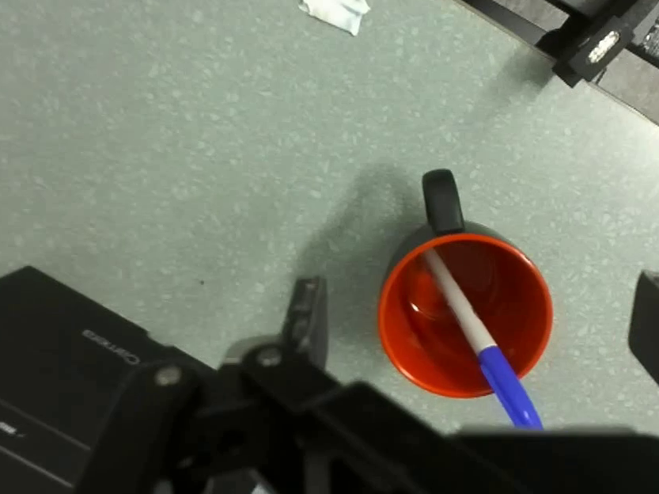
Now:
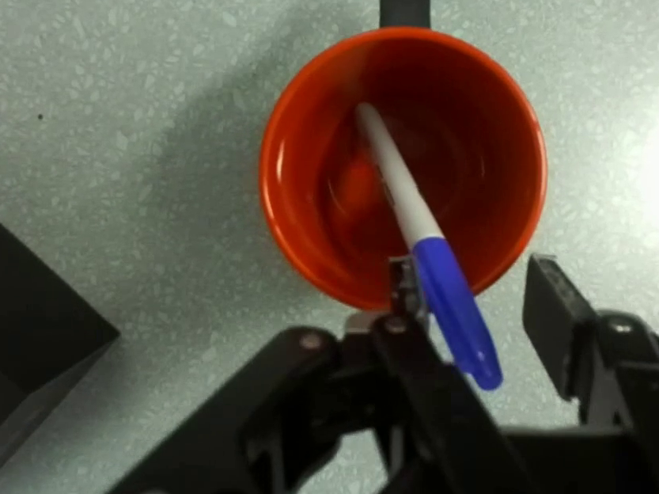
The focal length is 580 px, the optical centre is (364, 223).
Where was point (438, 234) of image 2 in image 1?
[493, 344]
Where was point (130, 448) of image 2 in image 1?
hidden
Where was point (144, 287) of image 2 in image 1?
hidden
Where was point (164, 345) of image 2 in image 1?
hidden
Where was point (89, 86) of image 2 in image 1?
[230, 256]
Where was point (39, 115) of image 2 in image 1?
[201, 281]
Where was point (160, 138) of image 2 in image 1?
[285, 280]
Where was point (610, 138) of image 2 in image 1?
[593, 222]
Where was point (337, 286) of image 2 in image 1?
[438, 386]
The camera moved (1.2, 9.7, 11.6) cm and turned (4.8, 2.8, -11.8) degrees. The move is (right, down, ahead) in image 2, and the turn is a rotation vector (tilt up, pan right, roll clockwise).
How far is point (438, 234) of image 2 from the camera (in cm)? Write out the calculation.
Match in image 1: (493, 344)
Lens distortion: small
Without the rotation = (493, 344) rotated by (-4.8, -2.8, 11.8) degrees = (434, 416)
Disparity in y = 416 − 234 = 182 px
Pixels from centre = 416 − 223 = 193 px
Depth = (focal length × move down − pixels from centre × move ahead) / disparity = (580 × 9.7 − 193 × 11.6) / 182 = (5626 − 2238.8) / 182 = 3387.2 / 182 = 18.6 cm
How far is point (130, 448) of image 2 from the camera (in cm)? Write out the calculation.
Match in image 1: hidden, so can't triangulate
Depth ≈ 28.9 cm
